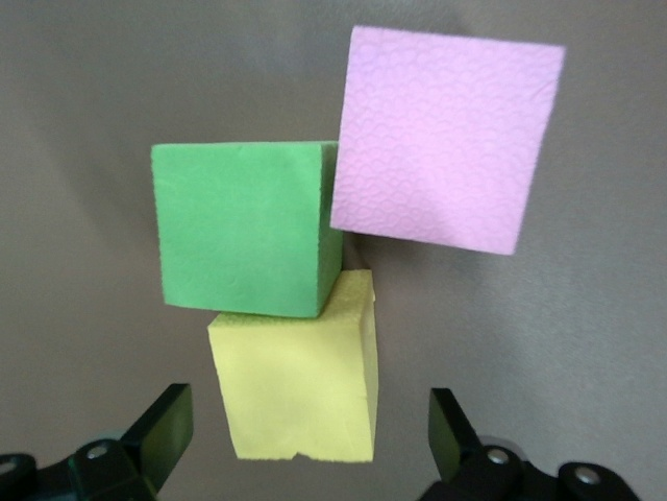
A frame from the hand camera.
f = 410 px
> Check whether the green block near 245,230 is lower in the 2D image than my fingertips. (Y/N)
N
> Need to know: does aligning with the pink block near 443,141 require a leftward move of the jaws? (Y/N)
N
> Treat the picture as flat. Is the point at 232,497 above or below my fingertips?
Below
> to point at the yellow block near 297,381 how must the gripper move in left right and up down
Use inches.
Left by 0.2 in; up by 0.7 in
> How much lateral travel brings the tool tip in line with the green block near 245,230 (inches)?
Left by 0.9 in
